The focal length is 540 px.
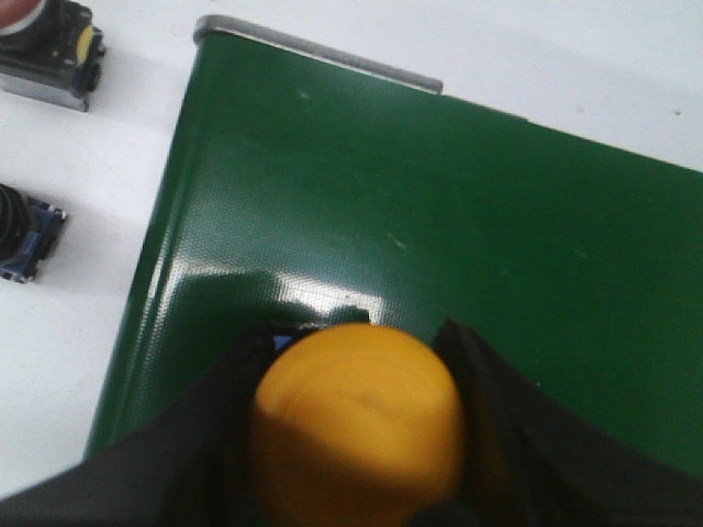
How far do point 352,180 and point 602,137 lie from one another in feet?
0.537

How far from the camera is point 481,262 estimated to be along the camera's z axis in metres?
0.173

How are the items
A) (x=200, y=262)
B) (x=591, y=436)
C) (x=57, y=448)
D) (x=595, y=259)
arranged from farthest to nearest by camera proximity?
(x=57, y=448) → (x=595, y=259) → (x=200, y=262) → (x=591, y=436)

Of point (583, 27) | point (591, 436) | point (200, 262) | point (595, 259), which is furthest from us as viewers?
point (583, 27)

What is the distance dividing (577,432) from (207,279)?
10.9cm

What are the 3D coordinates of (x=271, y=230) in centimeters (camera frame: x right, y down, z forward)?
(-2.4, -0.3, 16.2)

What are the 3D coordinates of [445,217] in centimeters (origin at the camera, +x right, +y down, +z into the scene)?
(3.0, -0.7, 17.3)

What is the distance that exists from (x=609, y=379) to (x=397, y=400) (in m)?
0.113

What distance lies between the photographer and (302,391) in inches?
3.78

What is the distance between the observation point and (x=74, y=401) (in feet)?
0.689

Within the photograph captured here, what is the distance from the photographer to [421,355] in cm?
10.3

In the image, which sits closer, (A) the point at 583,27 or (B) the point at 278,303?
(B) the point at 278,303

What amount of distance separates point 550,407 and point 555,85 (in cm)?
22.0

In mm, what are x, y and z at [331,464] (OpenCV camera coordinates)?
(-4, 38, 92)

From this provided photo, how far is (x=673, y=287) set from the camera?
18.6 centimetres

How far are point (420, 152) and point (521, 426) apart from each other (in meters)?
0.109

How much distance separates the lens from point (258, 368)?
0.351 feet

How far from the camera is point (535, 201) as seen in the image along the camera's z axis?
180 mm

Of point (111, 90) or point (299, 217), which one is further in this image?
point (111, 90)

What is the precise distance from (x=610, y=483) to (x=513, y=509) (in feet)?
0.058

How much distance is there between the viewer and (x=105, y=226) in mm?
220

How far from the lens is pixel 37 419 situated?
20.7 centimetres
